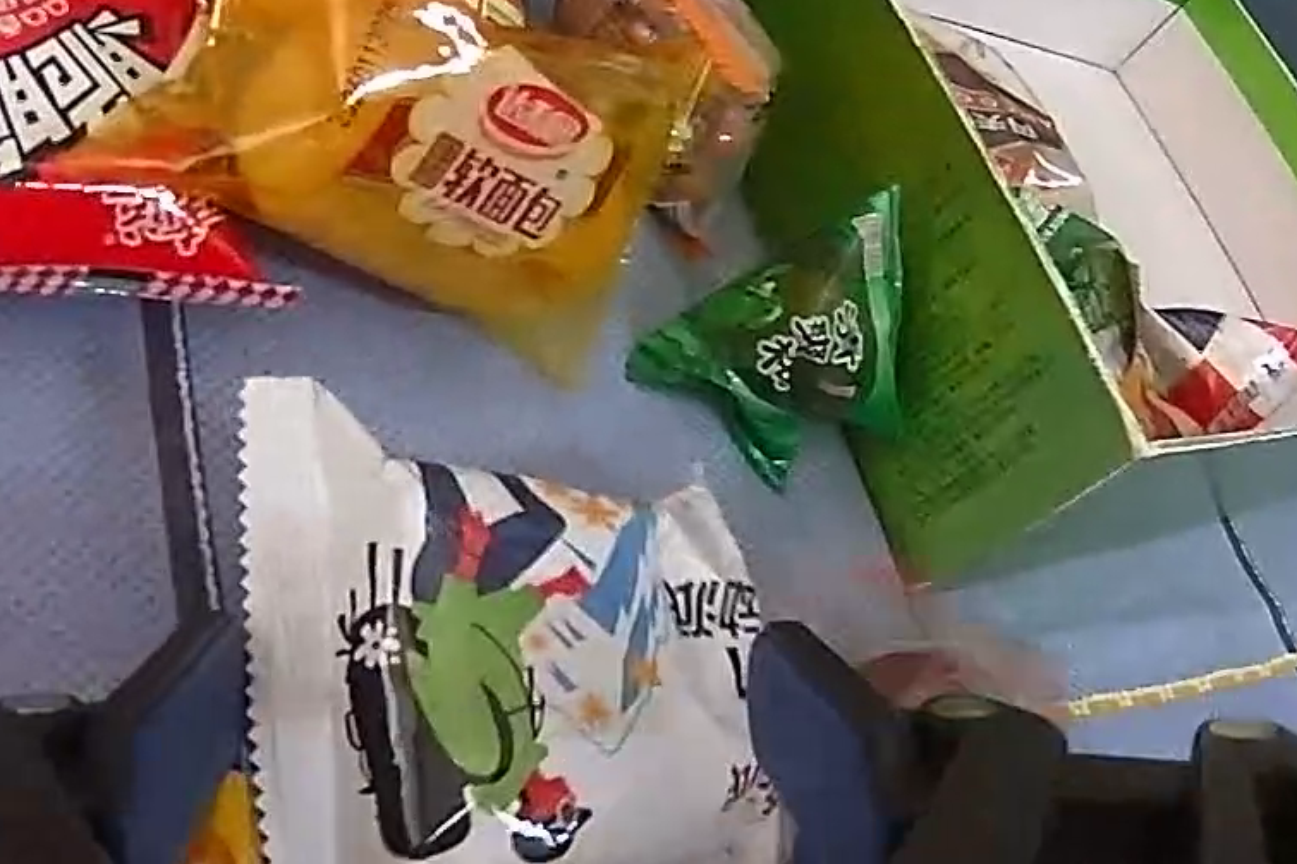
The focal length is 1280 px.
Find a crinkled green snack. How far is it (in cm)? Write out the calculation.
Position in the image: (784, 349)
Edges: (756, 270), (852, 427)
Size in pixels = sqrt((852 - 756)**2 + (427 - 270)**2) = 184 px
Real size ~ 3.9 cm
Depth = focal length * real size / size in pixels = 1280 * 3.9 / 184 = 27.1 cm
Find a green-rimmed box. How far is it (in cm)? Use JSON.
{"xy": [1194, 217], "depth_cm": 46.7}
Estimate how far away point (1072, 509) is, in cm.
24.1
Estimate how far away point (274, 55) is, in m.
0.182
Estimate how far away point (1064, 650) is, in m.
0.278
